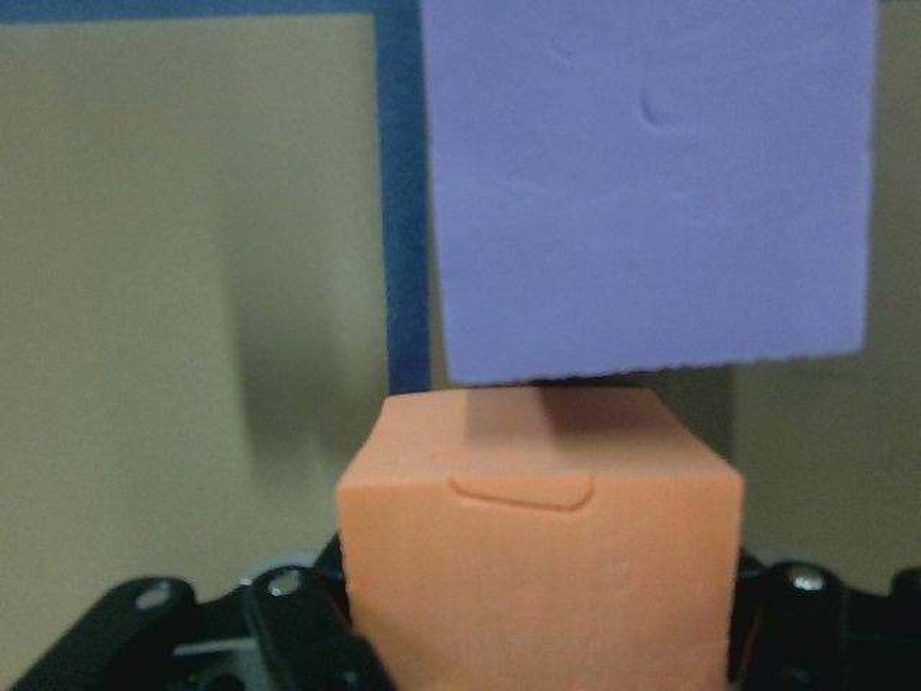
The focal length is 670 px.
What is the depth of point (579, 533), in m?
0.103
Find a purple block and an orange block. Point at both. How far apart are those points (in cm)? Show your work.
Purple block: at (648, 186), depth ≈ 8.9 cm
Orange block: at (540, 554), depth ≈ 10.4 cm
Offset in the image plane ≈ 5.5 cm
Depth offset = 10.4 − 8.9 = 1.5 cm
Straight-line distance = √(offset in the image plane² + depth offset²) = √(5.5² + 1.5²) = 5.7 cm
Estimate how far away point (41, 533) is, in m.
0.170
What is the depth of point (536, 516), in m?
0.103
